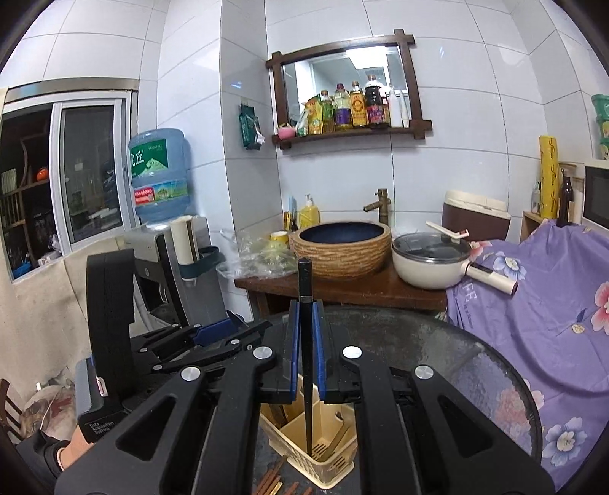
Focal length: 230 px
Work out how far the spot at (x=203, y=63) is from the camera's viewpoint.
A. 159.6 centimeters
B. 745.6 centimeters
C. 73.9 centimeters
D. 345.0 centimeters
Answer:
C.
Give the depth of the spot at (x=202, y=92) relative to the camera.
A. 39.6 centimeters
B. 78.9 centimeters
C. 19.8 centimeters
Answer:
B.
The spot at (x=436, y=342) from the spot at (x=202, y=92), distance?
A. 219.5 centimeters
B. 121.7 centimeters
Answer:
B.
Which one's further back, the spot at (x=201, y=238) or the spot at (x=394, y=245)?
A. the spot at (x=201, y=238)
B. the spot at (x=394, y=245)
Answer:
A.
